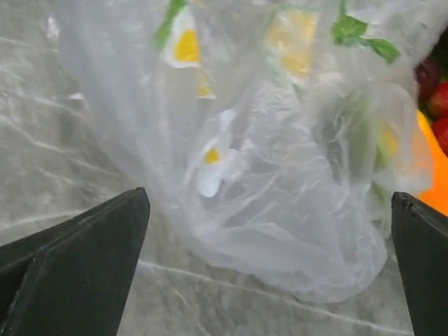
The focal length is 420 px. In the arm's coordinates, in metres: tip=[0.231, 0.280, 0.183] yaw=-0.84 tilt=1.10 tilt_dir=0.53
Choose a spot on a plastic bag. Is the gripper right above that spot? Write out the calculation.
Plastic bag: at (249, 151)
Going straight down, the gripper lands at: (187, 217)
Gap right in the picture ≈ 0.008 m
Gap up in the picture ≈ 0.027 m
Picture right, in the arm's axes = (cos(yaw), sin(yaw)) = (cos(-0.84), sin(-0.84)) = (0.667, -0.745)
Picture up, in the arm's axes = (-sin(yaw), cos(yaw)) = (0.745, 0.667)
Move = gap right * picture right + gap up * picture up = 0.008 * (0.667, -0.745) + 0.027 * (0.745, 0.667) = (0.025, 0.012) m
New position = tip + move = (0.231, 0.280) + (0.025, 0.012) = (0.256, 0.292) m
Length of the move = sqrt(0.025^2 + 0.012^2) = 0.028 m
Lined up (within 0.02 m)? 0.028 >= 0.02, so no
